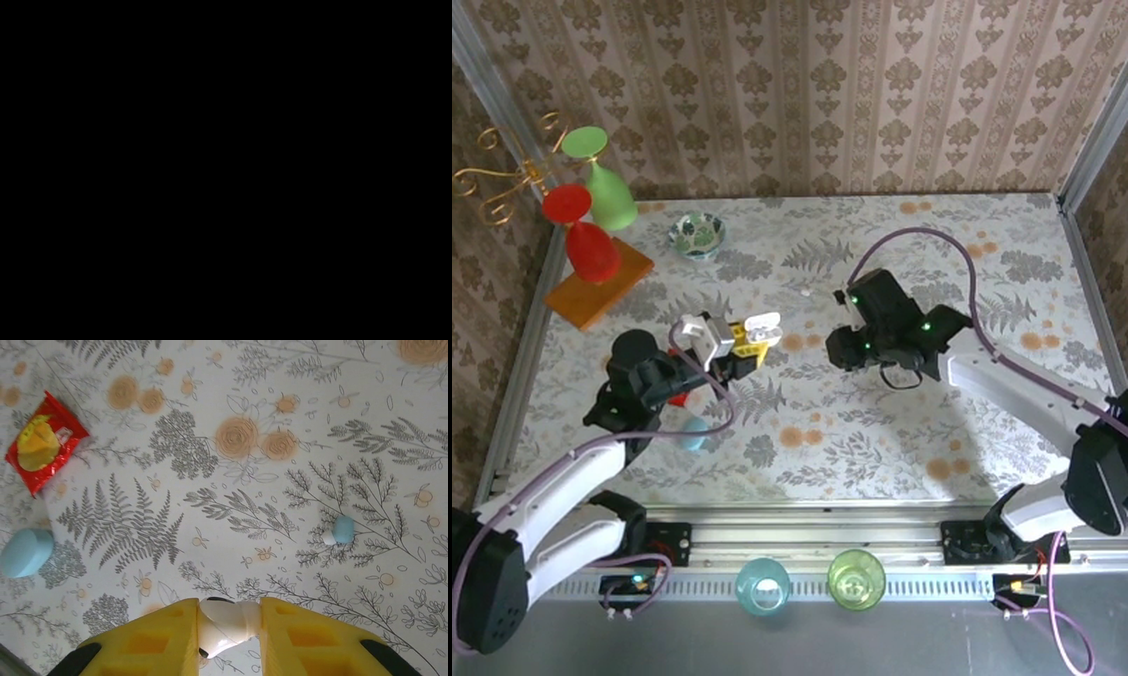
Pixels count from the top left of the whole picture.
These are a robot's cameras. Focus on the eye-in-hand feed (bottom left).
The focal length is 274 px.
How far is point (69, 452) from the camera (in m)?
0.305
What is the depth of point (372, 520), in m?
0.215
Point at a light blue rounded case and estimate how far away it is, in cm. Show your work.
Position in the image: (26, 552)
Opposite edges: (10, 539), (42, 565)
Apparent span = √((42 − 10)² + (565 − 539)²) = 41 px
True span ≈ 4.4 cm
Depth = focal length × true span / apparent span = 274 × 4.4 / 41 = 29.4 cm
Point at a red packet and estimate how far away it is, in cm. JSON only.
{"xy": [44, 441], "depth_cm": 31.0}
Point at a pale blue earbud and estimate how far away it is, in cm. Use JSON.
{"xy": [341, 530], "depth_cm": 20.9}
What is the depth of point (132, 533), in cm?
27.9
